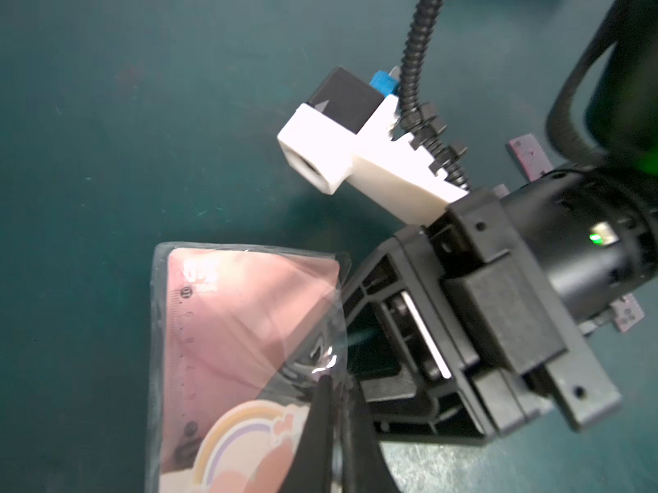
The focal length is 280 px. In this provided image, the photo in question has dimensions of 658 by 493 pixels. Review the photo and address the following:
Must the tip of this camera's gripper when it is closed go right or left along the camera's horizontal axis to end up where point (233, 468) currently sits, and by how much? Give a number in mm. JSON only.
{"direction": "left", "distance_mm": 36}

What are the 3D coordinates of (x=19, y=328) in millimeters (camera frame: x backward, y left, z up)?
(-127, 136, -34)

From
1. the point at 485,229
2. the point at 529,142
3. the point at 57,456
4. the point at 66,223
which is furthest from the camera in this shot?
the point at 529,142

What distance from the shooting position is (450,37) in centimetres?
25.2

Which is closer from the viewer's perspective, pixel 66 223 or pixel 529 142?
pixel 66 223

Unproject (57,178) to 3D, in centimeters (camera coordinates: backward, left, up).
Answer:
(-14.8, 14.1, 3.3)

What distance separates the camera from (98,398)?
126 mm

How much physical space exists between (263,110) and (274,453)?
7.00 inches

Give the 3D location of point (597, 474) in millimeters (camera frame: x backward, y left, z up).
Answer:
(-160, -160, -127)

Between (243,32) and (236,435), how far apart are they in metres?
0.234

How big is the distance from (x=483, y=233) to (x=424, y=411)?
0.061m

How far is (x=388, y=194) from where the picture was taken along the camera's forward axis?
5.06 inches

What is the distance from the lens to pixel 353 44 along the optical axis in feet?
0.726

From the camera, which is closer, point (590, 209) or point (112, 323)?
point (590, 209)

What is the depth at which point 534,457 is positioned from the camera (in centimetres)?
15.5

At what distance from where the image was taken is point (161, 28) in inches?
7.36

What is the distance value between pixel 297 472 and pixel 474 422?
0.197ft

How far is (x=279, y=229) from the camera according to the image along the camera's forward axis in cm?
16.4

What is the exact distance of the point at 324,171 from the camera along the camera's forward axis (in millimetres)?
120

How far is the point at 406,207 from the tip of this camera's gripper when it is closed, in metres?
0.080

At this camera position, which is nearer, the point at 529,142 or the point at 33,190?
the point at 33,190

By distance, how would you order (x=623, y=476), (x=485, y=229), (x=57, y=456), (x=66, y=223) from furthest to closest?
(x=623, y=476)
(x=66, y=223)
(x=57, y=456)
(x=485, y=229)

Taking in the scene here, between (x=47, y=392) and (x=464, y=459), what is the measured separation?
20.1 cm

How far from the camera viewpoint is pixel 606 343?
0.188 m

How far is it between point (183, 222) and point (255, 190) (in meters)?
0.043

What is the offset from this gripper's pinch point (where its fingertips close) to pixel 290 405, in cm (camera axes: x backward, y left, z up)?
(-1.0, 1.8, -0.8)

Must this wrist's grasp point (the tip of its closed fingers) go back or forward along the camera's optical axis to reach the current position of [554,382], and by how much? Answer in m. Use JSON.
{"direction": "back", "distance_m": 0.019}
